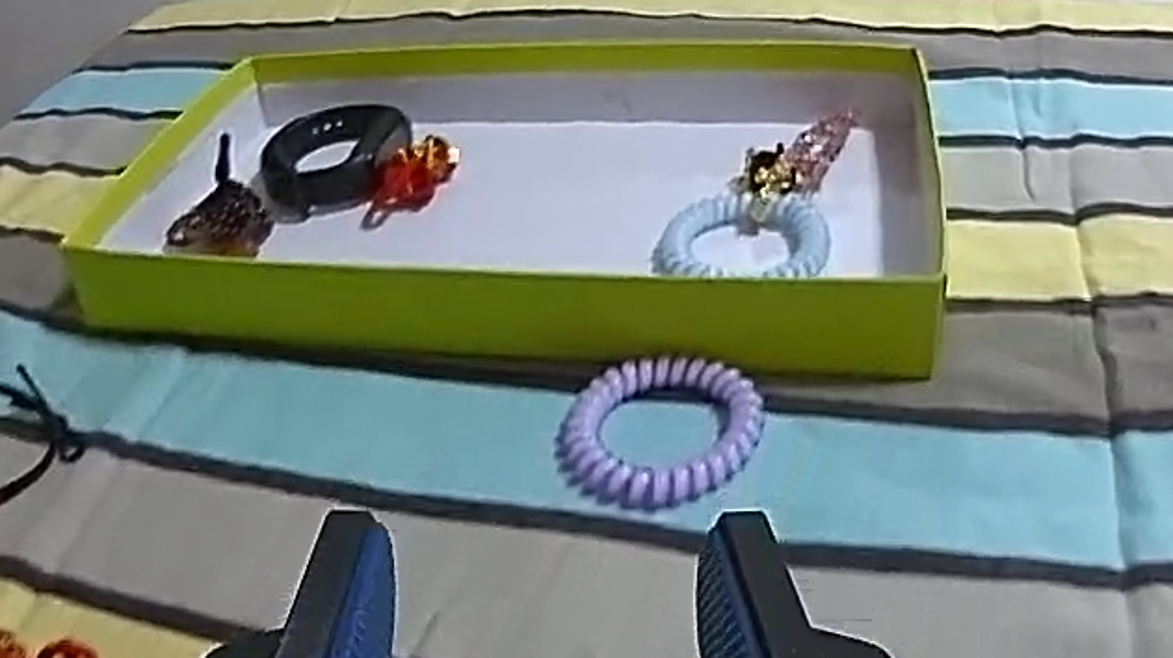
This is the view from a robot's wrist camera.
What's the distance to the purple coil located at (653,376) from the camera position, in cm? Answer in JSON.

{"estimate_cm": 31.2}

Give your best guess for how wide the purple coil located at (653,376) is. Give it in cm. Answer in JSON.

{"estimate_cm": 5.4}

